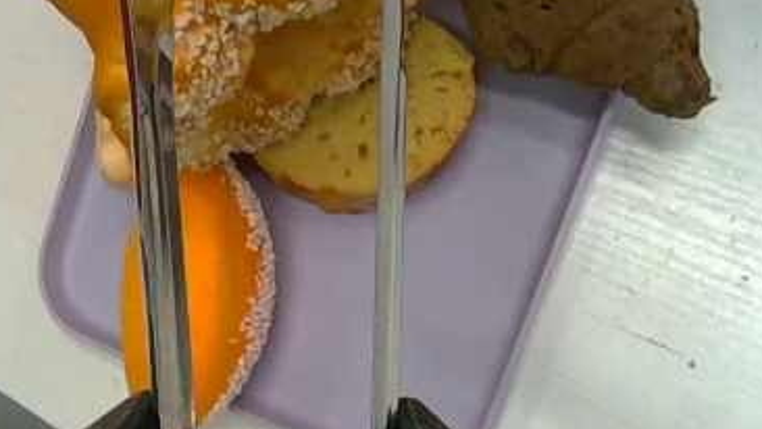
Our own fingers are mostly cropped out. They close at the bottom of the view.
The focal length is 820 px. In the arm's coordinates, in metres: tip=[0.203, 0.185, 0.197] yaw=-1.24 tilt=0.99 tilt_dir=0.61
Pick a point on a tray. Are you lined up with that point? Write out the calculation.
Tray: pixel (486, 225)
Where the gripper would land, going straight down: (474, 391)
Error right in the image ~ 0.005 m
Error up in the image ~ 0.064 m
Image right, in the arm's axes = (cos(yaw), sin(yaw)) = (cos(-1.24), sin(-1.24)) = (0.325, -0.946)
Image up, in the arm's axes = (-sin(yaw), cos(yaw)) = (0.946, 0.325)
Move = error right * image right + error up * image up = 0.005 * (0.325, -0.946) + 0.064 * (0.946, 0.325) = (0.062, 0.016) m
Target = tip + move = (0.203, 0.185) + (0.062, 0.016) = (0.265, 0.201) m
Distance to move = sqrt(0.062**2 + 0.016**2) = 0.064 m
Lined up (within 0.02 m)? 0.064 >= 0.02, so no
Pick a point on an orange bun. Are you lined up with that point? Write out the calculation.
Orange bun: pixel (227, 240)
Where the gripper would land, going straight down: (474, 391)
Error right in the image ~ -0.082 m
Error up in the image ~ 0.056 m
Image right, in the arm's axes = (cos(yaw), sin(yaw)) = (cos(-1.24), sin(-1.24)) = (0.325, -0.946)
Image up, in the arm's axes = (-sin(yaw), cos(yaw)) = (0.946, 0.325)
Move = error right * image right + error up * image up = -0.082 * (0.325, -0.946) + 0.056 * (0.946, 0.325) = (0.026, 0.096) m
Target = tip + move = (0.203, 0.185) + (0.026, 0.096) = (0.229, 0.281) m
Distance to move = sqrt(0.026**2 + 0.096**2) = 0.099 m
Lined up (within 0.02 m)? 0.099 >= 0.02, so no
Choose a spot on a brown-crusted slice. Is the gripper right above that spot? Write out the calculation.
Brown-crusted slice: pixel (323, 163)
Where the gripper would land, going straight down: (474, 391)
Error right in the image ~ -0.053 m
Error up in the image ~ 0.087 m
Image right, in the arm's axes = (cos(yaw), sin(yaw)) = (cos(-1.24), sin(-1.24)) = (0.325, -0.946)
Image up, in the arm's axes = (-sin(yaw), cos(yaw)) = (0.946, 0.325)
Move = error right * image right + error up * image up = -0.053 * (0.325, -0.946) + 0.087 * (0.946, 0.325) = (0.065, 0.078) m
Target = tip + move = (0.203, 0.185) + (0.065, 0.078) = (0.268, 0.263) m
Distance to move = sqrt(0.065**2 + 0.078**2) = 0.102 m
Lined up (within 0.02 m)? 0.102 >= 0.02, so no
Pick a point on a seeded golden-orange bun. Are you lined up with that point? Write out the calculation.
Seeded golden-orange bun: pixel (277, 3)
Where the gripper would land, going straight down: (474, 391)
Error right in the image ~ -0.027 m
Error up in the image ~ 0.106 m
Image right, in the arm's axes = (cos(yaw), sin(yaw)) = (cos(-1.24), sin(-1.24)) = (0.325, -0.946)
Image up, in the arm's axes = (-sin(yaw), cos(yaw)) = (0.946, 0.325)
Move = error right * image right + error up * image up = -0.027 * (0.325, -0.946) + 0.106 * (0.946, 0.325) = (0.092, 0.060) m
Target = tip + move = (0.203, 0.185) + (0.092, 0.060) = (0.295, 0.245) m
Distance to move = sqrt(0.092**2 + 0.060**2) = 0.110 m
Lined up (within 0.02 m)? 0.110 >= 0.02, so no
